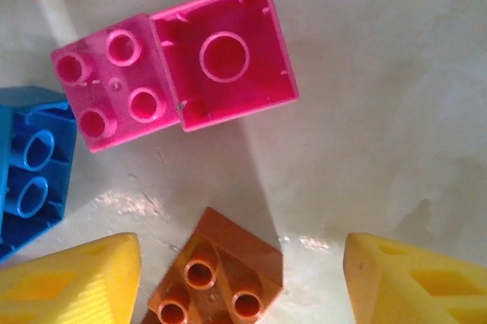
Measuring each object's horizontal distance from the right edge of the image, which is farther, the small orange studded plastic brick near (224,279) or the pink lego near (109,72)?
The pink lego.
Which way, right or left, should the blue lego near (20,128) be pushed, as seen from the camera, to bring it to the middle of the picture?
Right.
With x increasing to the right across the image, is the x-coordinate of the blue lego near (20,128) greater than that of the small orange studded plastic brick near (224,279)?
No.
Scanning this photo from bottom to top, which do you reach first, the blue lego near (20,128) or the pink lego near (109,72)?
The blue lego.
